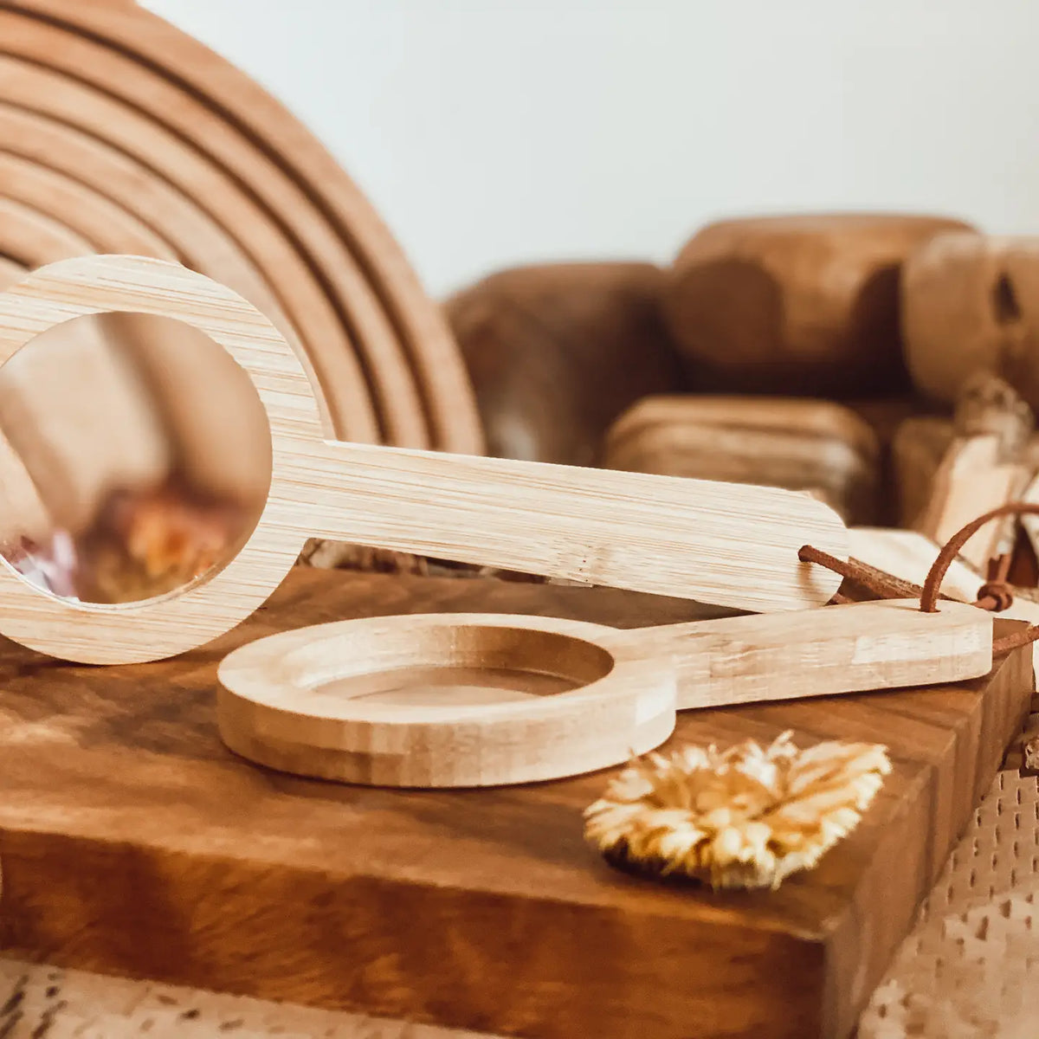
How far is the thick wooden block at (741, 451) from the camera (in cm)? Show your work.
Endpoints: (610, 428), (880, 489)
Real size ≈ 16.0 cm
Size in pixels = √((880 − 610)² + (489 − 428)²) = 277 px
Focal length ≈ 2520 px
Distance from the camera = focal length × real size ÷ size in pixels = 2520 × 16.0 ÷ 277 = 145.6 cm
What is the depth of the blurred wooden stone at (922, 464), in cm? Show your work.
Endpoints: (945, 418), (900, 526)
Real size ≈ 6.6 cm
Size in pixels = √((945 − 900)² + (526 − 418)²) = 117 px
Distance from the camera = focal length × real size ÷ size in pixels = 2520 × 6.6 ÷ 117 = 142.2 cm
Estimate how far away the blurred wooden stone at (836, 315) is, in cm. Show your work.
Endpoints: (664, 317), (972, 228)
Real size ≈ 19.5 cm
Size in pixels = √((972 − 664)² + (317 − 228)²) = 321 px
Distance from the camera = focal length × real size ÷ size in pixels = 2520 × 19.5 ÷ 321 = 153.1 cm
